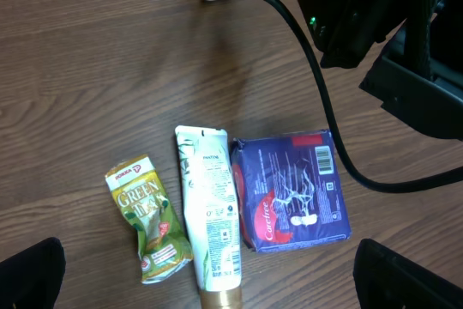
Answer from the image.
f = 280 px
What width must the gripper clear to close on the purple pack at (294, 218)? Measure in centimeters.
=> 11.6
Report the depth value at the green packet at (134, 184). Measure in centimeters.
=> 30.1
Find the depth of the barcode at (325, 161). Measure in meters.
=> 0.318
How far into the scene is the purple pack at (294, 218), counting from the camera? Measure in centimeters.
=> 30.3
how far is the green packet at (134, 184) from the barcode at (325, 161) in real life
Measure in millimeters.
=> 216
